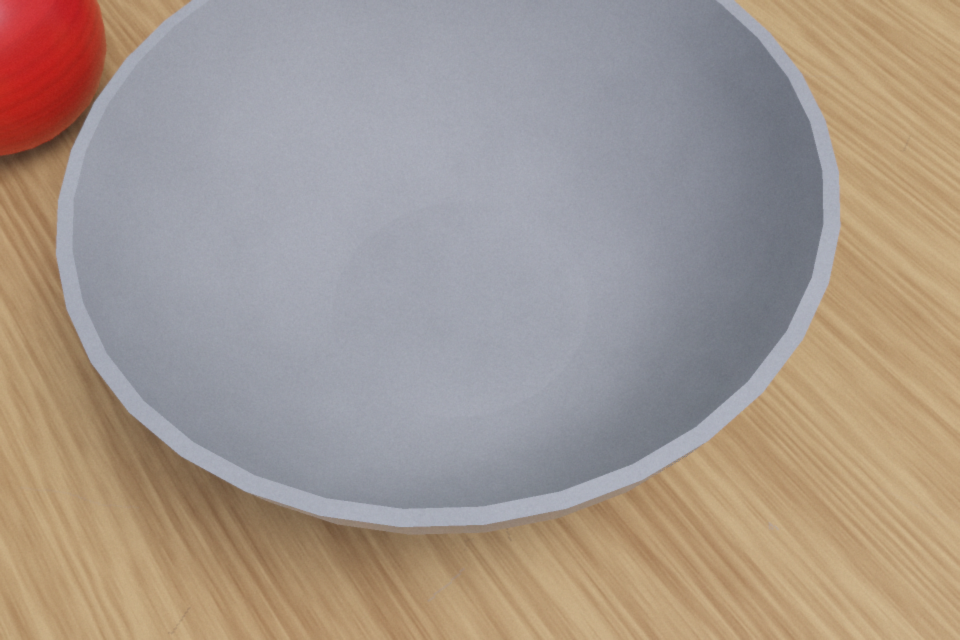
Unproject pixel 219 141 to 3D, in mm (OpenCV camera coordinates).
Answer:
(-60, -41, 239)

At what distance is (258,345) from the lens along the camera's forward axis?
0.756 feet

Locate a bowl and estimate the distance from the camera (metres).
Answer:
(447, 246), 0.252 metres

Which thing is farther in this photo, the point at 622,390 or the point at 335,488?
the point at 622,390

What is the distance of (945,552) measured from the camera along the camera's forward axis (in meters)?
0.211

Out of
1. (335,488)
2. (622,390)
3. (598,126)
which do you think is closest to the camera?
(335,488)

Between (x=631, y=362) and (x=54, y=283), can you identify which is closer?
(x=631, y=362)

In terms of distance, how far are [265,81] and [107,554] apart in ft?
0.369

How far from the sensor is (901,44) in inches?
11.33

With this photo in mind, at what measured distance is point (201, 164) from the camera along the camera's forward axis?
0.774 ft

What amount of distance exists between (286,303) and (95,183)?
2.07 inches

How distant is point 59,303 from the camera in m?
0.252

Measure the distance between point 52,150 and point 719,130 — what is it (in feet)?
0.575

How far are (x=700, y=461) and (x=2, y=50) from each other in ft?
0.603

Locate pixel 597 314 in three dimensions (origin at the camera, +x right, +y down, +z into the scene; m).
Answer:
(0.027, -0.001, 0.239)

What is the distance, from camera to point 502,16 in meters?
0.251

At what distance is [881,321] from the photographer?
0.240m

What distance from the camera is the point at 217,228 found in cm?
23.7
